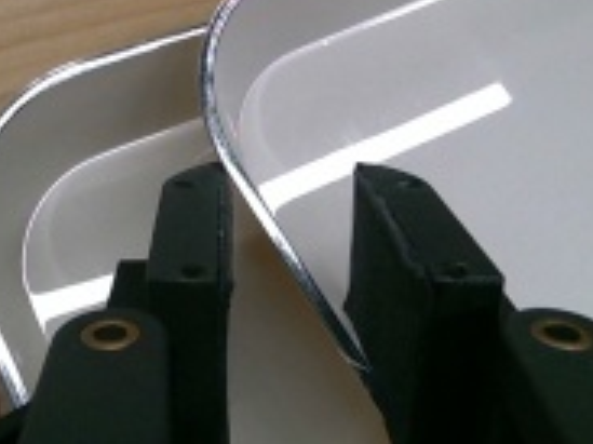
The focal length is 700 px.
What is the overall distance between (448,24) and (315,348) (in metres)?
0.087

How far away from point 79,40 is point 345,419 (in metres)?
0.091

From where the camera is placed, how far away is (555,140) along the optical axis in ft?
0.518

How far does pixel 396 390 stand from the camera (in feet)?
0.274

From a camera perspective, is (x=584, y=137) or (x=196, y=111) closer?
(x=196, y=111)

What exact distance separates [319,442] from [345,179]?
0.156 ft

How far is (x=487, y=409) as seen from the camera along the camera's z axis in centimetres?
7.7

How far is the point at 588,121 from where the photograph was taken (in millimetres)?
163

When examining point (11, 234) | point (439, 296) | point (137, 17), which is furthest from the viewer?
point (137, 17)

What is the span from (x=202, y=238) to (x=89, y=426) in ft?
0.096

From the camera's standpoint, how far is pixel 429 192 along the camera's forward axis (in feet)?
0.308

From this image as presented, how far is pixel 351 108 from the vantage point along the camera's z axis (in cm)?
14.4

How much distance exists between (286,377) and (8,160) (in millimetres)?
56

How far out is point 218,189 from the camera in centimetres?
9.3

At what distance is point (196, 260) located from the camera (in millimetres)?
76

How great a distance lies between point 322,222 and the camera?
0.419 feet

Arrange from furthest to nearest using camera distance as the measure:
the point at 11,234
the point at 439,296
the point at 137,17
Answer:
the point at 137,17
the point at 11,234
the point at 439,296

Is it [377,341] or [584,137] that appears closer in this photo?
[377,341]

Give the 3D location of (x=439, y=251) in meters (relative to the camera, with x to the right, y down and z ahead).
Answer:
(0.015, 0.003, 0.080)

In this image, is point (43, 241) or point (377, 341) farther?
point (43, 241)

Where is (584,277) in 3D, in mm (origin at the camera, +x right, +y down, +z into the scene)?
(56, 11, 144)

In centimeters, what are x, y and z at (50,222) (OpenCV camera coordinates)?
(-4.2, 0.0, 11.7)

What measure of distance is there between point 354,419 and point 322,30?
0.078 meters
